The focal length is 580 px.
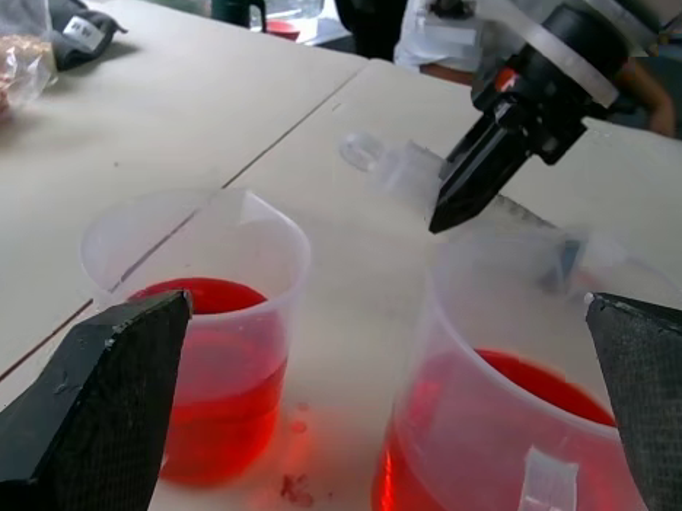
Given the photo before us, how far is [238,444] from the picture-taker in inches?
8.43

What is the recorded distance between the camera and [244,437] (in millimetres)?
214

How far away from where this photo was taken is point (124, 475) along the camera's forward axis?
7.0 cm

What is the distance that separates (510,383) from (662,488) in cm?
6.2

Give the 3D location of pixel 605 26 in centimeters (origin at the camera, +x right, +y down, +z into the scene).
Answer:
(12.8, -11.1, 27.9)

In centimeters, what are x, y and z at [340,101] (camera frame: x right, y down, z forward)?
(-0.1, -15.0, 56.1)

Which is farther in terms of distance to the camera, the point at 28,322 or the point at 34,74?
the point at 34,74

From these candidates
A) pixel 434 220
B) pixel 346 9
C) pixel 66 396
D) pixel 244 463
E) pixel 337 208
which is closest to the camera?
pixel 66 396

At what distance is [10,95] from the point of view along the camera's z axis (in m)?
0.427

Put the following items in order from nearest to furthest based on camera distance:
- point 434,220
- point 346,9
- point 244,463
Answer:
point 244,463, point 434,220, point 346,9

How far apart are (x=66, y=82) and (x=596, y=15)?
1.408ft

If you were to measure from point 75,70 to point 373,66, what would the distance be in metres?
0.318

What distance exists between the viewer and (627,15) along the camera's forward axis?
0.903ft

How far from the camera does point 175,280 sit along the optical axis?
0.760 ft

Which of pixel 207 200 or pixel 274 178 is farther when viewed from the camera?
pixel 274 178

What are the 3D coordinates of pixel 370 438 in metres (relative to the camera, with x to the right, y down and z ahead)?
(0.013, 0.079, 0.246)

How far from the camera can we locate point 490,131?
300 mm

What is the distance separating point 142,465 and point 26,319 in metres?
0.231

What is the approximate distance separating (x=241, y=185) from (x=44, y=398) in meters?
0.347

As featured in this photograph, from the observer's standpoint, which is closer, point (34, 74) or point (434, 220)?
point (434, 220)

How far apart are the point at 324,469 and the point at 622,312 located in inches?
6.62

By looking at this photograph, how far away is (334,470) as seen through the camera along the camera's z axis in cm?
23.0

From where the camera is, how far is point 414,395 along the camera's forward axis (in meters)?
0.179
